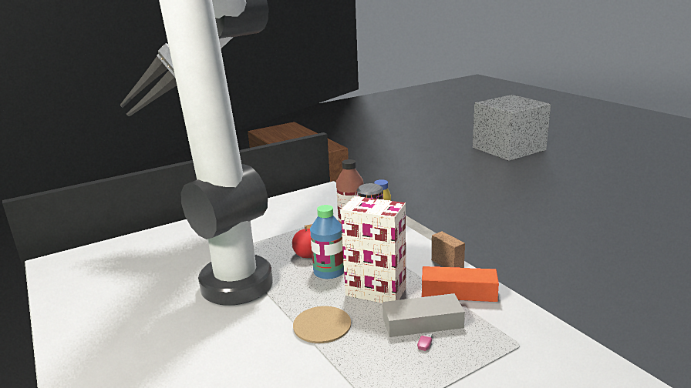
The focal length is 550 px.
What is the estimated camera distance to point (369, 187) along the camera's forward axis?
111.8 cm

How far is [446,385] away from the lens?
784mm

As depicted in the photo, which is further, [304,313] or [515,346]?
[304,313]

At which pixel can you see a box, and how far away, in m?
(447, 250), 1.058 m

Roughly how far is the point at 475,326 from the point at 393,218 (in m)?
0.222

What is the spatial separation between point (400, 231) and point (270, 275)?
26.5 cm

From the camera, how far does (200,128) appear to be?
0.896m

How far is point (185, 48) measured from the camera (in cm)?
85.2

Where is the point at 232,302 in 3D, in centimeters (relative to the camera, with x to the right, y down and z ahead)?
(-20.1, 19.4, 98.5)

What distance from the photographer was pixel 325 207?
1.036 metres

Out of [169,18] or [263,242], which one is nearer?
[169,18]

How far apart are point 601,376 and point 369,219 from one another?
16.26 inches

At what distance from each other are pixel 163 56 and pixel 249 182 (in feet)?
1.200

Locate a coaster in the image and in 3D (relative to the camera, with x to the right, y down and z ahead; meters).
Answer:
(321,324), at (-0.039, 0.217, 0.921)

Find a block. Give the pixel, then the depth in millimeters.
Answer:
[460, 282], 958 millimeters

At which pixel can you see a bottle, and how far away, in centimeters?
(327, 244), 102.8 centimeters

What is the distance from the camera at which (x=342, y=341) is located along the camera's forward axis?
884 millimetres

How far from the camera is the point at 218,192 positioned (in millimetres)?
921

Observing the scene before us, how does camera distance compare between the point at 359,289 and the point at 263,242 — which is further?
the point at 263,242

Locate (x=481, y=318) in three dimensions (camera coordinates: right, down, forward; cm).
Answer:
(22.7, 20.8, 92.3)

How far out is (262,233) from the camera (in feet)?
4.108
